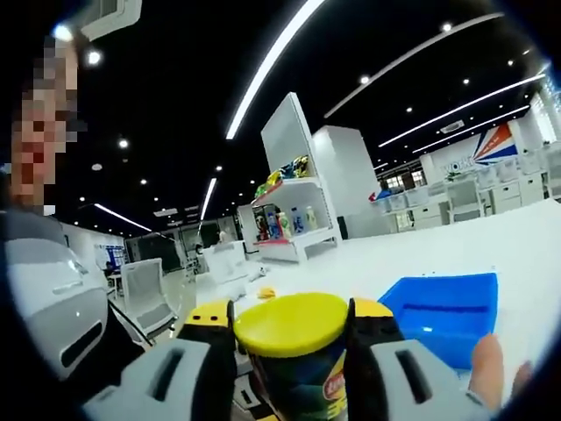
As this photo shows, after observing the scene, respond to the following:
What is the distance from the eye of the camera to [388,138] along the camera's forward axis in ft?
15.117

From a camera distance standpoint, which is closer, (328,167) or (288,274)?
(288,274)

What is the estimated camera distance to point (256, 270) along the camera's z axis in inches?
43.00

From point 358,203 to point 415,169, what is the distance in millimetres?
4436

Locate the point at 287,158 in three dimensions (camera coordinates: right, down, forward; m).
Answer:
(-0.020, -0.479, 1.635)

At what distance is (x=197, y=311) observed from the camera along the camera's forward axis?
0.077 meters

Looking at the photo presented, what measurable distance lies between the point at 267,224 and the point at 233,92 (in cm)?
197.8

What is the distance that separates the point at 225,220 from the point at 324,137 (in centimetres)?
446.8

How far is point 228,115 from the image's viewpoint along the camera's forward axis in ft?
8.494

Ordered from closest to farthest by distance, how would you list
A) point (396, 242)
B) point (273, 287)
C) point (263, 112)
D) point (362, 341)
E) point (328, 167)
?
point (362, 341) → point (273, 287) → point (396, 242) → point (263, 112) → point (328, 167)

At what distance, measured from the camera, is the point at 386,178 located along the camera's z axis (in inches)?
225.75

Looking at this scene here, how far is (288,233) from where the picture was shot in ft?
4.104

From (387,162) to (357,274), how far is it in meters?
6.211

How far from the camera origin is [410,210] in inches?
86.01

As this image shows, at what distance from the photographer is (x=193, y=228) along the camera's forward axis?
5858 millimetres

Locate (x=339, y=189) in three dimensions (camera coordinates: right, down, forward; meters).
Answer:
(0.840, -0.374, 3.049)

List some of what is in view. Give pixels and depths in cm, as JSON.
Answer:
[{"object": "lid", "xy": [291, 323], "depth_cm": 8.2}]

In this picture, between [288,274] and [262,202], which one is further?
[262,202]
